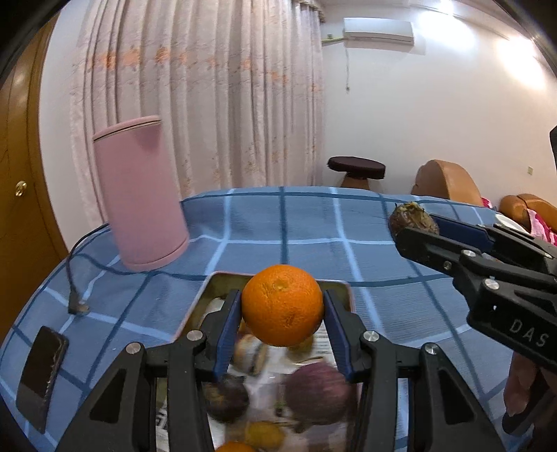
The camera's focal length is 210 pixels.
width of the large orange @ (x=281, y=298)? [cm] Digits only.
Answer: 4
